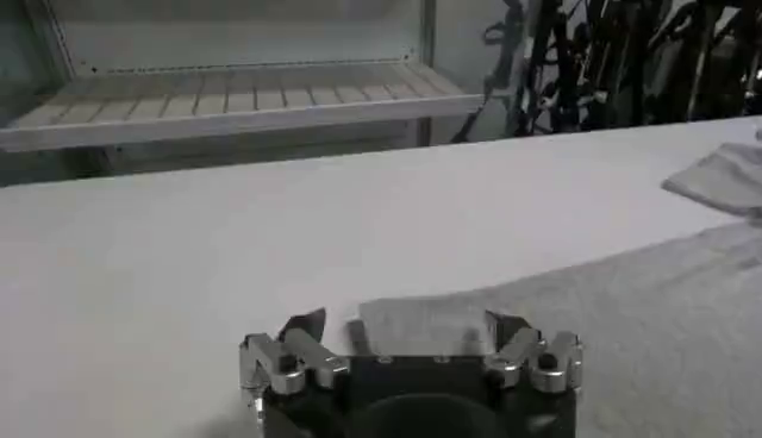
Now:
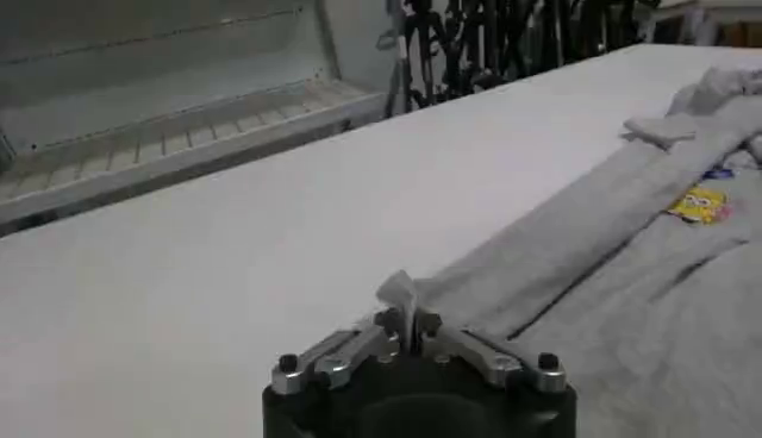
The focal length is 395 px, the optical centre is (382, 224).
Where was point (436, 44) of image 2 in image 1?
[555, 52]
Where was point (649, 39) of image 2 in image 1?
out of view
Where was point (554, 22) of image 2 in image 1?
[698, 52]
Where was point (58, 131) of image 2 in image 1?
[122, 59]
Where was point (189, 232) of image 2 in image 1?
[234, 253]
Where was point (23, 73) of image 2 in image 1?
out of view
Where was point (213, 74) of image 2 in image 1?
[297, 31]
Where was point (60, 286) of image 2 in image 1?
[39, 297]
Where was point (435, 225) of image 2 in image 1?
[616, 361]
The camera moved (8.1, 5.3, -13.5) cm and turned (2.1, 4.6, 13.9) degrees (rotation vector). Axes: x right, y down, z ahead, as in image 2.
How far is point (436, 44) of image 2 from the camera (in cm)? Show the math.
Match in image 1: (555, 52)
Lens distortion: small
Corrected for the turn = (555, 52) rotated by (-2.1, -4.6, -13.9) degrees = (474, 42)
Disparity in x = 474 - 436 = 38 px
Pixels from centre = 474 - 382 = 92 px
Depth = (focal length * move right - pixels from centre * move ahead) / disparity = (395 * 8.1 - 92 * (-13.5)) / 38 = (3199.5 - (-1242)) / 38 = 4441.5 / 38 = 116.9 cm
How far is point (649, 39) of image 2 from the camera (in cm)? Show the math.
Match in image 1: out of view, so can't triangulate
Depth ≈ 149.7 cm
